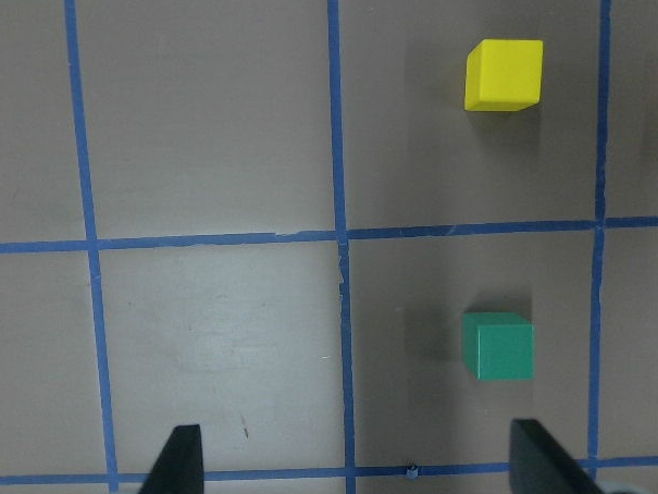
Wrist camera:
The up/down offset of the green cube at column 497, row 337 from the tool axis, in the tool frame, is 4.8 cm down.
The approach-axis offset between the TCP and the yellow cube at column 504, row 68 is 27.1 cm.
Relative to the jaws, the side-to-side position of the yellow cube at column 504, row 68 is 14.4 cm to the right.
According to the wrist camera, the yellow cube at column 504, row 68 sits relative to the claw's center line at 18.1 cm up.
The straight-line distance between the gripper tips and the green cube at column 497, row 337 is 31.9 cm.
